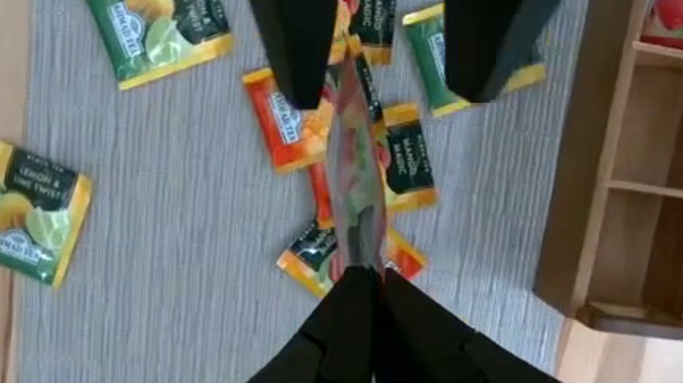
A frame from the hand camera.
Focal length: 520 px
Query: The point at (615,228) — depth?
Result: about 34.3 cm
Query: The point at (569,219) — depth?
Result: about 32.1 cm
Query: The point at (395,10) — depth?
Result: about 31.8 cm
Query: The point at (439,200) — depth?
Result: about 33.8 cm
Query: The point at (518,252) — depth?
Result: about 34.8 cm
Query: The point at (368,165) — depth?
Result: about 11.6 cm
